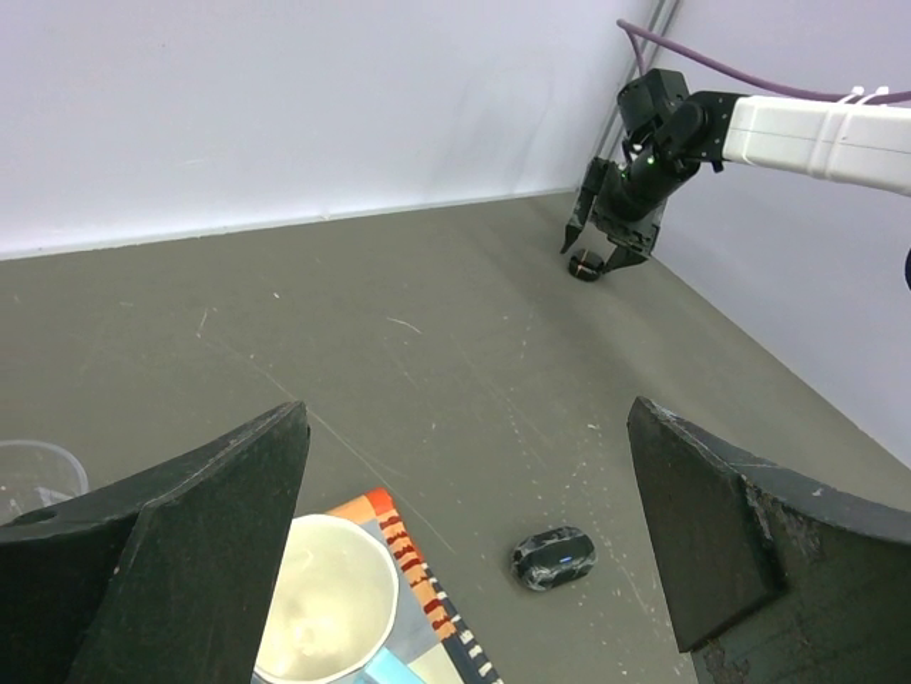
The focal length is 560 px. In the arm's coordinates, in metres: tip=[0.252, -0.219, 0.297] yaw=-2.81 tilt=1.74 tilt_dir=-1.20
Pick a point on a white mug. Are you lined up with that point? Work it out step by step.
White mug: at (356, 570)
Where the gripper would land if lowered straight down: (382, 653)
Offset right in the picture ≈ -0.017 m
Offset up in the picture ≈ 0.043 m
Picture right, in the arm's axes = (cos(yaw), sin(yaw)) = (cos(-2.81), sin(-2.81)) = (-0.946, -0.326)
Picture up, in the arm's axes = (-sin(yaw), cos(yaw)) = (0.326, -0.946)
Move = offset right × picture right + offset up × picture up = -0.017 × (-0.946, -0.326) + 0.043 × (0.326, -0.946) = (0.030, -0.035) m
New position = tip + move = (0.252, -0.219) + (0.030, -0.035) = (0.282, -0.254) m
Distance to move = √(0.030² + (-0.035)²) = 0.046 m
Lined up (within 0.02 m)? 0.046 ≥ 0.02, so no
